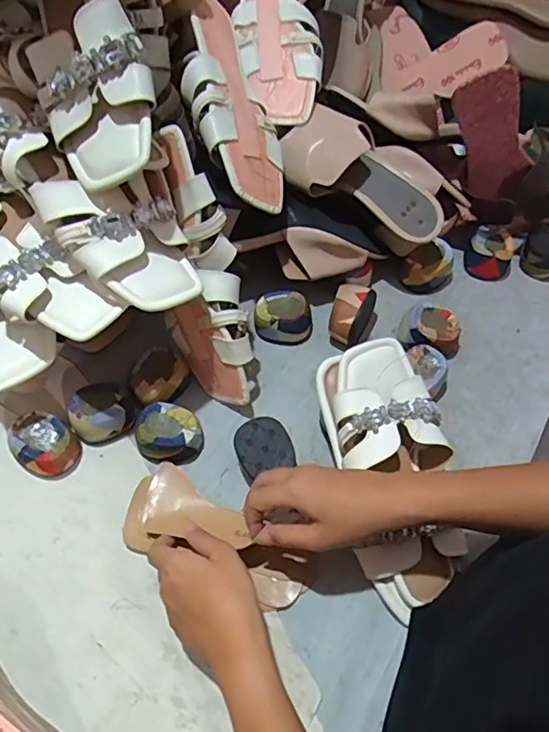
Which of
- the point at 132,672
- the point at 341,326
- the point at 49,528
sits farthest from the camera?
the point at 341,326

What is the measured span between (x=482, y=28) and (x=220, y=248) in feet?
1.374

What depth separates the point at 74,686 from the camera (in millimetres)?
422

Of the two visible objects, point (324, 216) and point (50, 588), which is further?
point (324, 216)

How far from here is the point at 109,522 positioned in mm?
482

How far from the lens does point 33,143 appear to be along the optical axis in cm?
41.5

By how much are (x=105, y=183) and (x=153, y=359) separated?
0.608 feet

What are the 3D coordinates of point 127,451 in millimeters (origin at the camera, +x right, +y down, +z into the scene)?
(-143, 83, 519)

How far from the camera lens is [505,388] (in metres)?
0.556

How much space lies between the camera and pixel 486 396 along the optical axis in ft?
1.808

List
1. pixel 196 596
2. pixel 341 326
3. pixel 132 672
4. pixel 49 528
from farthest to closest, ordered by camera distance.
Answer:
1. pixel 341 326
2. pixel 49 528
3. pixel 132 672
4. pixel 196 596

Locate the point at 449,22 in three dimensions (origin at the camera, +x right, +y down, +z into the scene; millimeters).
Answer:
(218, -428, 665)

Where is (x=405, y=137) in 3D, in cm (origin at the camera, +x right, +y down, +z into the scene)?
(14.1, -24.7, 57.7)

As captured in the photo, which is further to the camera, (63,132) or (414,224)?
(414,224)

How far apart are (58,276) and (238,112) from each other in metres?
0.221

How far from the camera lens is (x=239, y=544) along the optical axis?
453 mm

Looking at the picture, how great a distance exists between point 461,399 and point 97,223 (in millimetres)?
388

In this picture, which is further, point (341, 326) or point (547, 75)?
point (547, 75)

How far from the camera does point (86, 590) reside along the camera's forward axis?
454 millimetres

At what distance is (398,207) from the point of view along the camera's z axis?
555 millimetres

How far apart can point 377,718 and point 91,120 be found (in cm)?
50.8

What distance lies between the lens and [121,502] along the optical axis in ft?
1.613

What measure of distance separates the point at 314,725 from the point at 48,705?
0.677ft
